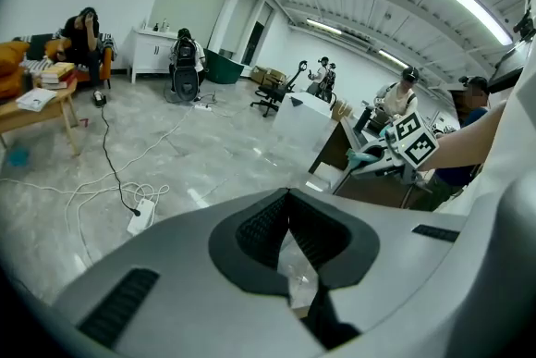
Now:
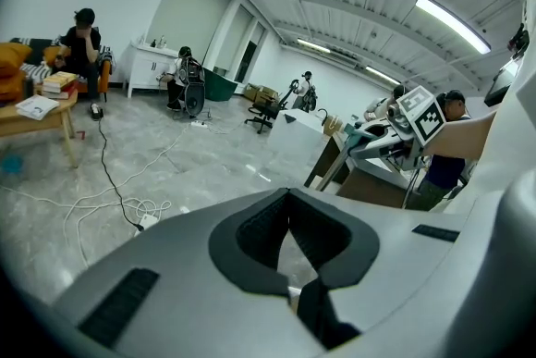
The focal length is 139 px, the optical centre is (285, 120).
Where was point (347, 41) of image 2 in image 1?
[360, 22]
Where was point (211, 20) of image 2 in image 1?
[215, 1]
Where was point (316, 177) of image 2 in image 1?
[321, 163]
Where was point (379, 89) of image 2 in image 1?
[392, 75]
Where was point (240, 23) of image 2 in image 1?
[246, 3]
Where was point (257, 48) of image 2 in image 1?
[264, 29]
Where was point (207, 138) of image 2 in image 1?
[210, 121]
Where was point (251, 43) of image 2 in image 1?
[258, 23]
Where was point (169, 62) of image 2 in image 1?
[171, 45]
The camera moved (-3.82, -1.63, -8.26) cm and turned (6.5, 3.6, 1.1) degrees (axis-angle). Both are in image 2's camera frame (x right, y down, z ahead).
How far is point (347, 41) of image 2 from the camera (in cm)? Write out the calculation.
In image 1: (360, 22)
Lens distortion: too large to triangulate
Depth by eye ≈ 355.1 cm
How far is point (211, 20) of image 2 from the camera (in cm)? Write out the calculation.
In image 1: (215, 1)
Lens distortion: too large to triangulate
Depth by eye ≈ 260.0 cm
